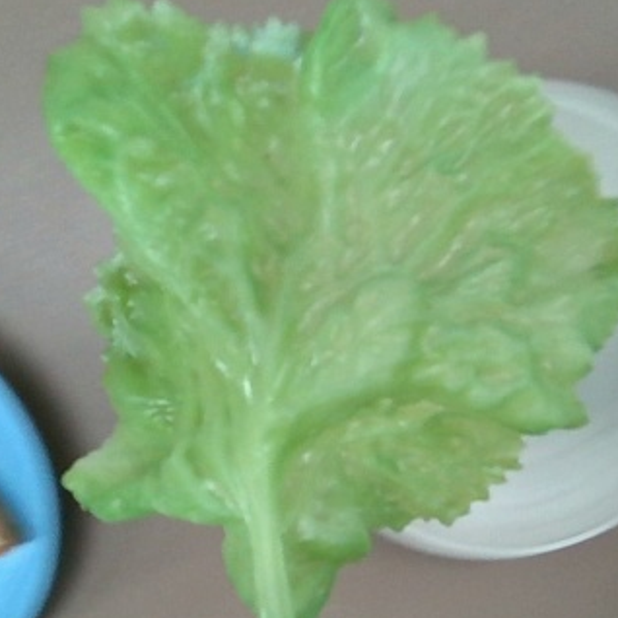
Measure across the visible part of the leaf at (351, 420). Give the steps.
True size ≈ 9.3 cm
Edges: (113, 433), (584, 408)
Size in the image = sqrt((584 - 113)^2 + (433 - 408)^2) = 472 px
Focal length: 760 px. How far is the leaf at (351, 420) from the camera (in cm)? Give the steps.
Distance = focal length * true size / size in the image = 760 * 9.3 / 472 = 15.0 cm
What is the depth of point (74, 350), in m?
0.341
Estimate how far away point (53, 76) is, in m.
0.139
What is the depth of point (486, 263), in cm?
13.8
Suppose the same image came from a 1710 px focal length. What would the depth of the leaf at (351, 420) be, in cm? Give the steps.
Distance = focal length * true size / size in the image = 1710 * 9.3 / 472 = 33.7 cm
